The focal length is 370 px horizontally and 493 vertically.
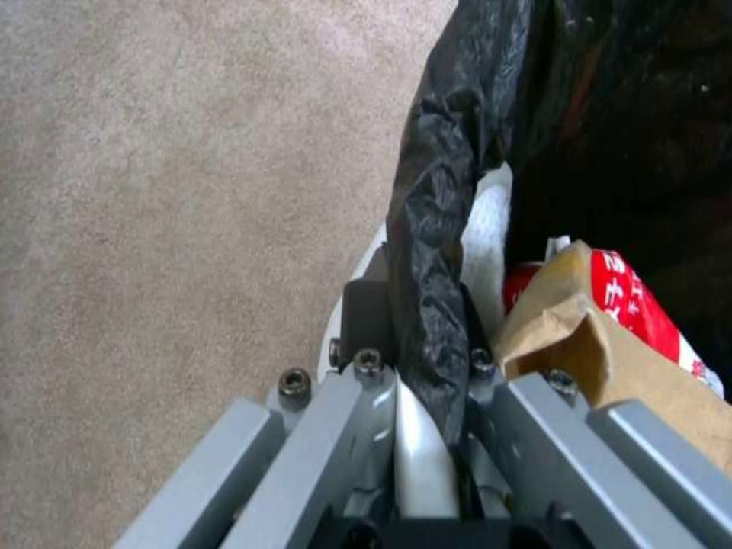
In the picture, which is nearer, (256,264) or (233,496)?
(233,496)

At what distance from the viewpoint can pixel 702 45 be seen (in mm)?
154

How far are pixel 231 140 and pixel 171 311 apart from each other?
0.164m

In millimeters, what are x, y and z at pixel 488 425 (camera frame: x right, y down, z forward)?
(29, 27, 89)

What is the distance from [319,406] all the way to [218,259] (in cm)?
34.0

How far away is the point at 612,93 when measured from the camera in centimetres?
16.8

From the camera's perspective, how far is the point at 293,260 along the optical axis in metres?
0.413

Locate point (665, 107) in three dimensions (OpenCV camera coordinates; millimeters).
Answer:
(138, -57, 172)

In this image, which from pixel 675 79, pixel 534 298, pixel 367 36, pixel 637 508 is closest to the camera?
pixel 637 508

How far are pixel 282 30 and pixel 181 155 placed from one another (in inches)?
8.12

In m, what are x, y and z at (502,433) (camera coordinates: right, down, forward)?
(0.031, 0.027, 0.085)

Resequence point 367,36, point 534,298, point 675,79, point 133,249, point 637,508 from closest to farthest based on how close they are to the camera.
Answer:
point 637,508, point 534,298, point 675,79, point 133,249, point 367,36

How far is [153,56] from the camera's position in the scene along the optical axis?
16.85 inches

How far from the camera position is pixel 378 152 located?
0.507 m

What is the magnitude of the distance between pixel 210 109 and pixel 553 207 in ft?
1.254

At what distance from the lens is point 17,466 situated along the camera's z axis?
0.915 ft

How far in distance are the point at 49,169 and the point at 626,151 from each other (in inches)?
18.11

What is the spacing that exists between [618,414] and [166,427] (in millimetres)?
343

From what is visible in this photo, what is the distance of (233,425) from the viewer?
2.94 inches

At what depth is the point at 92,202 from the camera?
0.355 meters

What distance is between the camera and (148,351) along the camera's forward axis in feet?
1.098

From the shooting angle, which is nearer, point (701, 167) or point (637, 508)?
point (637, 508)

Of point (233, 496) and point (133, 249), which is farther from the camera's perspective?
point (133, 249)
